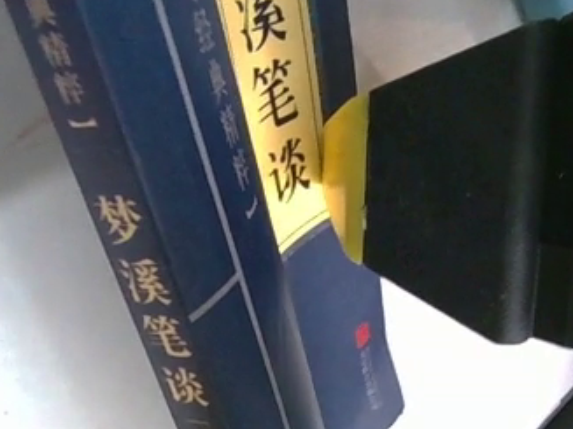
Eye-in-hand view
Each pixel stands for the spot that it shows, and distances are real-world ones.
how far is it pixel (97,170) to pixel (417,289)
Use a full sentence. A straight line from pixel (97,170) to pixel (417,289) would be 7.7 centimetres long.
how far is it pixel (160,56) to pixel (466,42)
Use a full sentence. A straight line from pixel (160,56) to pixel (466,42) would be 15.7 centimetres long.
how far is it pixel (495,6) to pixel (502,253)
Use a full sentence. A straight line from pixel (495,6) to pixel (502,253) would be 12.6 centimetres long.
